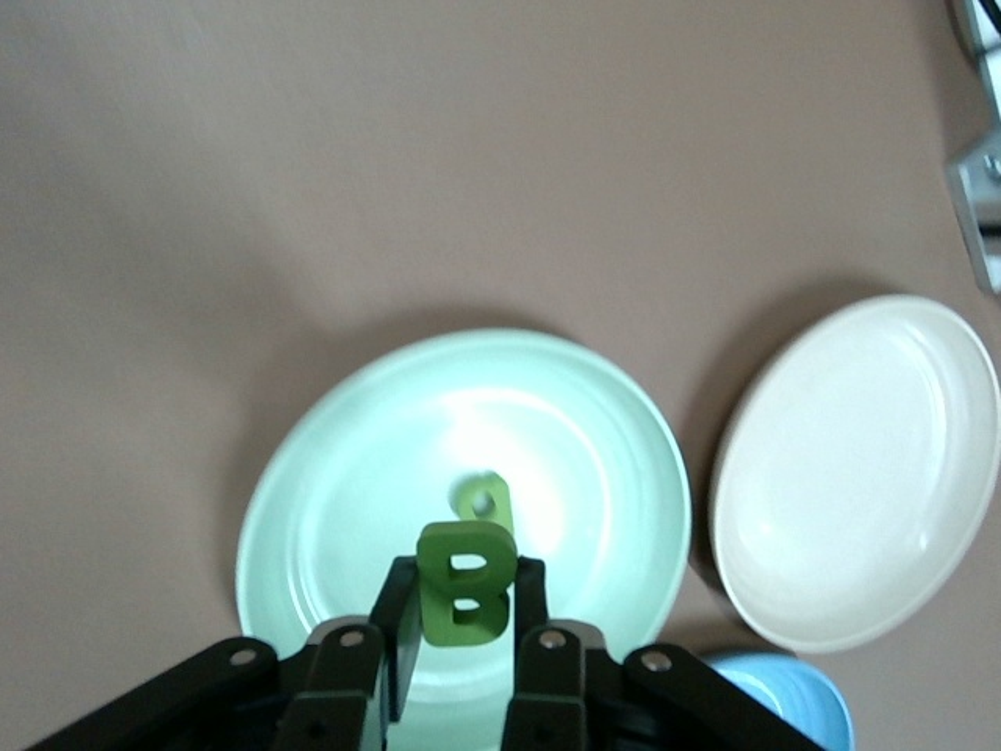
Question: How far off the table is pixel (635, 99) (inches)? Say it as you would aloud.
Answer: Zero inches.

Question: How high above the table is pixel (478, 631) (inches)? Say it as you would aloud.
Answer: Five inches.

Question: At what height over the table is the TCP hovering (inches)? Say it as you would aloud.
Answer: Four inches.

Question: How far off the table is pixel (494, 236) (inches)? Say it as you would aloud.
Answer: Zero inches.

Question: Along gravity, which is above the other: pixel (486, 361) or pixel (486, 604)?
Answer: Pixel (486, 604).

